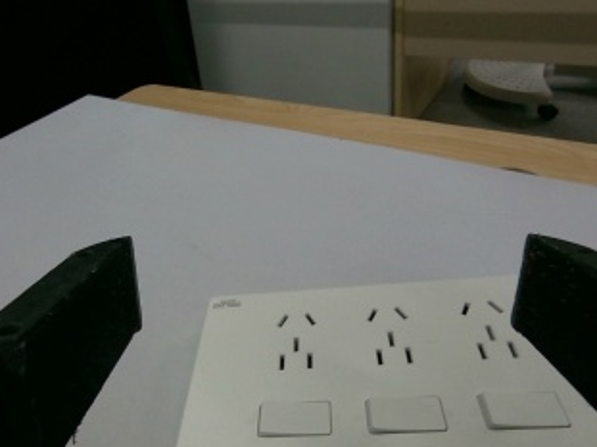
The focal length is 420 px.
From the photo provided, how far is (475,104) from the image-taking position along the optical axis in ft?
5.69

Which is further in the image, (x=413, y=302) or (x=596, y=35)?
(x=596, y=35)

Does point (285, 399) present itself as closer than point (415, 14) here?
Yes

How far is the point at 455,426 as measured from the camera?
158 mm

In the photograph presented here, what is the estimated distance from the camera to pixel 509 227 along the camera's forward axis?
0.896ft

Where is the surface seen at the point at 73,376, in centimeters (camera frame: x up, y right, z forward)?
(-2.5, -3.7, 6.7)

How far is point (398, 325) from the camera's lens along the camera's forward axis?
196mm

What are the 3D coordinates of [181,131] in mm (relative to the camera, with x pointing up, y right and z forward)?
(101, -128, 452)

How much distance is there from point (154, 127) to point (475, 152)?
0.34m

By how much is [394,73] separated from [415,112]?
0.27 metres

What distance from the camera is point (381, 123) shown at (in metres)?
0.45

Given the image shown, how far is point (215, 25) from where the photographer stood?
1675mm

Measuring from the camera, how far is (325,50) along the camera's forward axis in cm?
149.6

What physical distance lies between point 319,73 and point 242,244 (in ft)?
4.58

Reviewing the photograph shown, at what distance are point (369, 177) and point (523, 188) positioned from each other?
0.11 metres

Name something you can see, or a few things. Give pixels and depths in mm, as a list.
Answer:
- strip (392, 369): 180 mm

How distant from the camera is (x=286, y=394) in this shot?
17.7cm

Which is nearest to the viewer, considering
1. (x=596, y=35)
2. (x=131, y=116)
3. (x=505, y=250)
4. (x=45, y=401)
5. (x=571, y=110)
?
(x=45, y=401)
